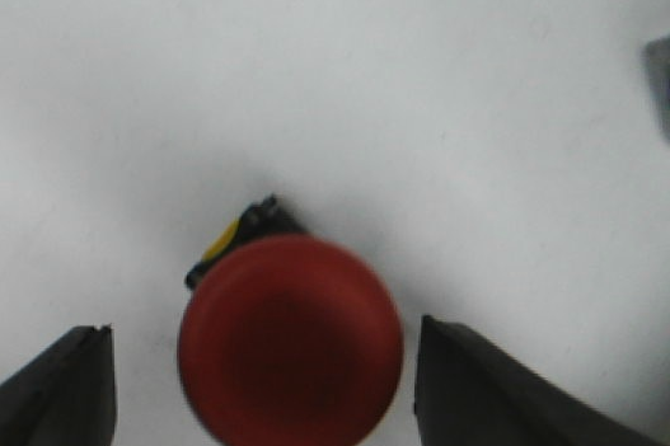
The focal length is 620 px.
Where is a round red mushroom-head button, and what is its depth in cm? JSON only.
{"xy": [290, 347], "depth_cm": 10.3}
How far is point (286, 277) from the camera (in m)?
0.102
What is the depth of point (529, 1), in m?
0.171
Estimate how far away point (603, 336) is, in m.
0.180
